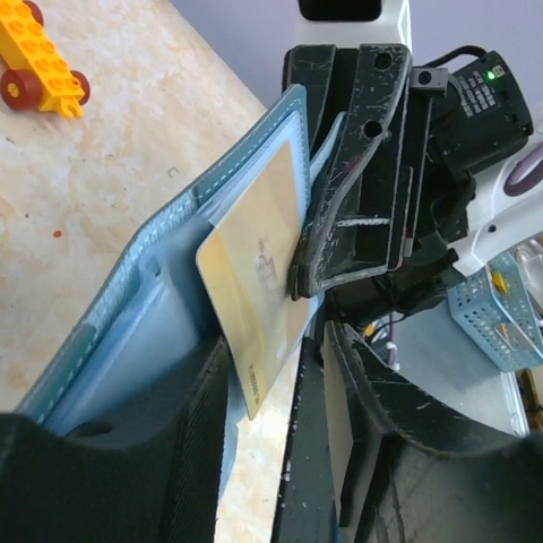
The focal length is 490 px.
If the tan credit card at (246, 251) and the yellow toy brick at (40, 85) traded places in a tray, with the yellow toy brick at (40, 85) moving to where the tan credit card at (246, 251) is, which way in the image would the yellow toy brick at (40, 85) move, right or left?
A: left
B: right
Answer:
B: right
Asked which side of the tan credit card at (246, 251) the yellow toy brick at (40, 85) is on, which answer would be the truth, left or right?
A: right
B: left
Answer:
B: left
